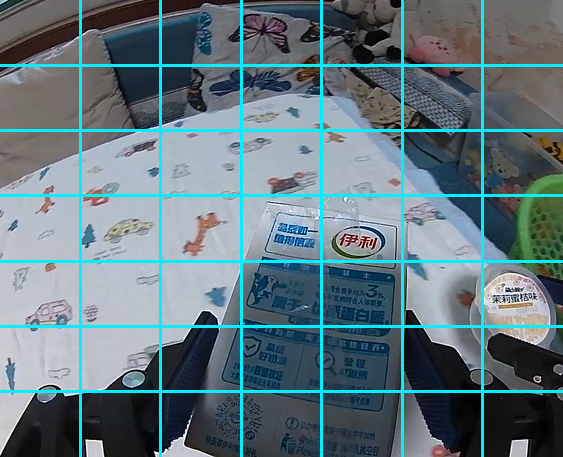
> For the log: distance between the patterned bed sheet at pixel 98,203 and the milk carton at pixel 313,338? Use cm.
30.4 cm
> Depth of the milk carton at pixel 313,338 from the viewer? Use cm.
10.1 cm
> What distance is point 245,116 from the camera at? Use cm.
43.1 cm
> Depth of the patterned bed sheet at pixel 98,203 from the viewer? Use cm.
30.9 cm
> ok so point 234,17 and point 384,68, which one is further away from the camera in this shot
Point 384,68
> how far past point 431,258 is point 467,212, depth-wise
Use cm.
46.9 cm
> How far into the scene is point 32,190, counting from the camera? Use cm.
32.9 cm
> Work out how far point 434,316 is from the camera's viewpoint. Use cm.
22.5 cm
